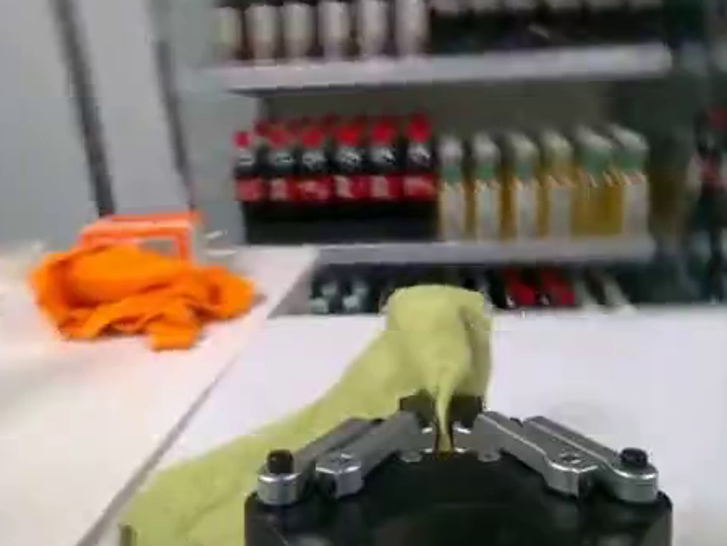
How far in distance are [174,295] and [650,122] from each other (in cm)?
94.6

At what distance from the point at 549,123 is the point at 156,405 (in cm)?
113.6

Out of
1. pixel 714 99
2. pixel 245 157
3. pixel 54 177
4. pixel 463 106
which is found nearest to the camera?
pixel 714 99

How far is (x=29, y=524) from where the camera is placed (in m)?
0.35

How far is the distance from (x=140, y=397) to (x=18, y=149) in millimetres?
1694

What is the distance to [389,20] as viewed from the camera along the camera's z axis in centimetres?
101.7

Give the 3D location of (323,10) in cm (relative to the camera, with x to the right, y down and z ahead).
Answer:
(-7.5, -49.9, 102.2)

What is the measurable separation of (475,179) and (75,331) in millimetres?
746

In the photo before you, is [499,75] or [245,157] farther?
[245,157]

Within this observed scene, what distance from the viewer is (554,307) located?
3.580 feet

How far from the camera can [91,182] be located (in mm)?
1796

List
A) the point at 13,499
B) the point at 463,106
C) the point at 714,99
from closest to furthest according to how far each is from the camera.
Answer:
the point at 13,499 → the point at 714,99 → the point at 463,106

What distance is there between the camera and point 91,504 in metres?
0.36

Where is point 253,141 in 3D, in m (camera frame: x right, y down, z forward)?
(-0.226, -0.273, 1.132)

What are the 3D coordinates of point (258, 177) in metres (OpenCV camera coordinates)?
(-0.212, -0.195, 1.110)

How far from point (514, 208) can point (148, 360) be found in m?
0.76

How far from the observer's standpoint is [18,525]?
0.35m

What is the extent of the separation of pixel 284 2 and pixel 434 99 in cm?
43.3

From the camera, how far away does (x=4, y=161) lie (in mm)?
1833

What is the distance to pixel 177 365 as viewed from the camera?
53.3cm

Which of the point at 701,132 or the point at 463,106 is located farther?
the point at 463,106

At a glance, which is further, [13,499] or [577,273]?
[577,273]

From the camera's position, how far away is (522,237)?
1.07 m
